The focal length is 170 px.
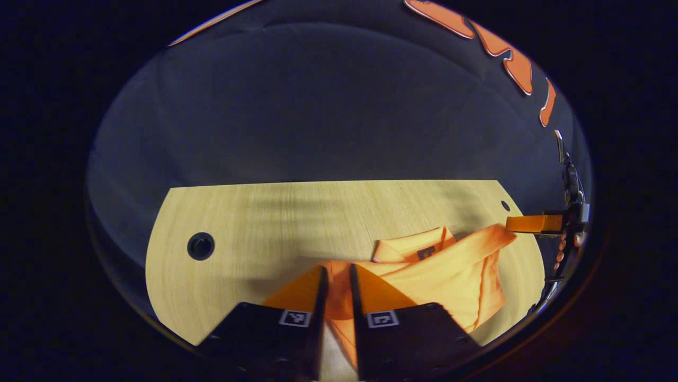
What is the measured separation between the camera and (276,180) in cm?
30.8

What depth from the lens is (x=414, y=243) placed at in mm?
261

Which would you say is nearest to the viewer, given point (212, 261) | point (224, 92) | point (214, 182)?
point (224, 92)

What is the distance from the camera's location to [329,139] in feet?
0.800

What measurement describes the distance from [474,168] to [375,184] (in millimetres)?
345

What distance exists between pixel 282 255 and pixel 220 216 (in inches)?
5.69

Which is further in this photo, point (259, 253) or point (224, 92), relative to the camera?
point (259, 253)

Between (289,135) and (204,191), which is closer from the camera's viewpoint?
(289,135)

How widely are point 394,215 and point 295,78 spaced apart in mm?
302

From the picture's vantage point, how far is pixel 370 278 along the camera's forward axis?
0.112 meters

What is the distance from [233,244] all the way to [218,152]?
16.7 cm

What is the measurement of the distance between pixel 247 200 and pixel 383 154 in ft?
0.897

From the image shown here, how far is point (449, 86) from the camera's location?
0.165 m

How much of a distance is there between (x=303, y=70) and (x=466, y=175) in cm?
54.0

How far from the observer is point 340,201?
32.3cm

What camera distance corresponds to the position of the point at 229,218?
0.252m

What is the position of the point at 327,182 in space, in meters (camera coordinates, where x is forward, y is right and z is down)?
(0.352, -0.023, -0.028)

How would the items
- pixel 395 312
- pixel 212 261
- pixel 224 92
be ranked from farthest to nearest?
pixel 212 261, pixel 224 92, pixel 395 312

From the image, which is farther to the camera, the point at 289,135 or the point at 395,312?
the point at 289,135

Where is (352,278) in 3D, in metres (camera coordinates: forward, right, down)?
(0.114, 0.010, 0.072)

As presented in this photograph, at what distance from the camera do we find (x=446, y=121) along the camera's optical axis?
23.0cm

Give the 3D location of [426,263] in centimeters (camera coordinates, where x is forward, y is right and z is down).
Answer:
(20.3, 12.6, 11.4)

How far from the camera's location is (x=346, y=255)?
24.1cm
